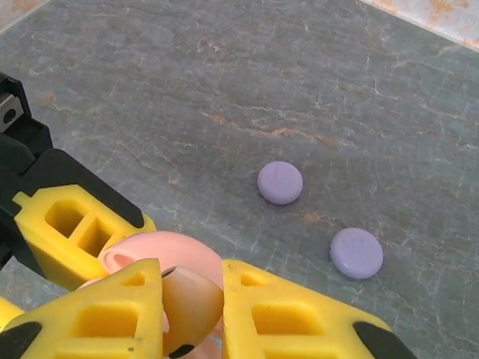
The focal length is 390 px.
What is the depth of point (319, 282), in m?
0.381
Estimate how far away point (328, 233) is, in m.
0.406
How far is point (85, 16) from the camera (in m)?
0.633
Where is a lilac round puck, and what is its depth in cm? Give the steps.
Pixel: (355, 248)
Edge pixels: (330, 253), (382, 253)
Size in the image = 382 - 330 = 52 px
True size ≈ 4.9 cm
Depth = focal length · true size / size in the image = 390 · 4.9 / 52 = 36.8 cm
